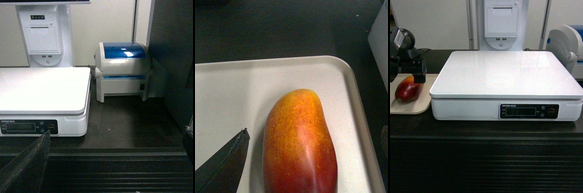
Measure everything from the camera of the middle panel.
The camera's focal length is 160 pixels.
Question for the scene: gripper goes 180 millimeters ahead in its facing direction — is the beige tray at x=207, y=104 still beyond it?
No.
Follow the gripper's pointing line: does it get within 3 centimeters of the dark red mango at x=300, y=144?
Yes.
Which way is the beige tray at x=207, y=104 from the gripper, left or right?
Left.
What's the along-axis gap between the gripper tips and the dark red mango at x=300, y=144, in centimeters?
0.6 centimeters.
